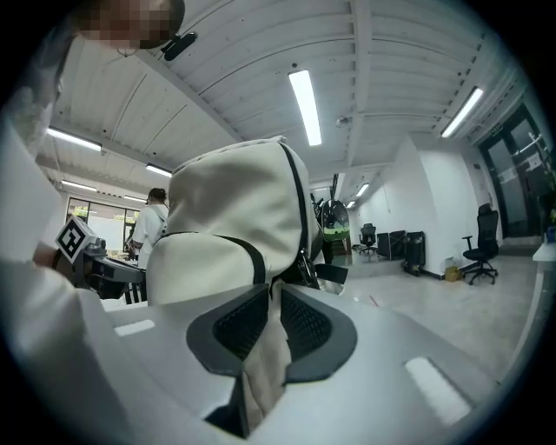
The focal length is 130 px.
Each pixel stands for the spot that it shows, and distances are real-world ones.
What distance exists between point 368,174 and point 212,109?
171.94 inches

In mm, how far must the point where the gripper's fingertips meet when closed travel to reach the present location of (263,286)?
7

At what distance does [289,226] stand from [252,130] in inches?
98.09

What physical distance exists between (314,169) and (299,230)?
11.526 feet

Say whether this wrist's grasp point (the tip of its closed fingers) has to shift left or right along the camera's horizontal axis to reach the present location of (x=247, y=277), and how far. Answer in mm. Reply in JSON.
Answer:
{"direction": "left", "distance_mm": 20}

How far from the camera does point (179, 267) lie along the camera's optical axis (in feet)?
0.438

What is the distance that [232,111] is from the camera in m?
1.575

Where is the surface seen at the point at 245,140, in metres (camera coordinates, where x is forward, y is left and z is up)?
(2.237, 0.586, 1.529)

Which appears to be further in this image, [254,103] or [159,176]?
[159,176]

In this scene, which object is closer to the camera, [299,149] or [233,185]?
[233,185]

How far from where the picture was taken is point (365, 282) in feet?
7.389

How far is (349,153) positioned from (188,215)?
10.855ft

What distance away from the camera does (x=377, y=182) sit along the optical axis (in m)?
3.401

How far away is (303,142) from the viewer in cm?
240.3

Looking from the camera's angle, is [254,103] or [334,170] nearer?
[254,103]

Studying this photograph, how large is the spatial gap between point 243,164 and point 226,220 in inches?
2.93

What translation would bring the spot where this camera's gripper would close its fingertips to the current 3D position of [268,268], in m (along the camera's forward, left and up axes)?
(0.022, 0.001, 0.004)

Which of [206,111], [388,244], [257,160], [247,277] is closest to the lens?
[247,277]

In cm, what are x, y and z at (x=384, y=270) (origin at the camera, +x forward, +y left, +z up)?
(244.6, -255.2, -119.1)

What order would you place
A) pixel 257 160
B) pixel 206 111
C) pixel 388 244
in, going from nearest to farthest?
1. pixel 257 160
2. pixel 206 111
3. pixel 388 244

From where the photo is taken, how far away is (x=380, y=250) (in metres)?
2.874

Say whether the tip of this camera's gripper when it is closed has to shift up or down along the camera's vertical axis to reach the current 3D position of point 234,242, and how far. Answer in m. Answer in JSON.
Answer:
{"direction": "up", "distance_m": 0.029}

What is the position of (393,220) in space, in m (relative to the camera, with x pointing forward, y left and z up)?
(2.849, -3.175, -0.001)

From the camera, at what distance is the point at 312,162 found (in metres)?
3.072

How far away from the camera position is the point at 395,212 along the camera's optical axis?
2.699 meters

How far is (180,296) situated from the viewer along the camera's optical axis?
4.95 inches

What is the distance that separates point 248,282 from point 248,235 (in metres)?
0.052
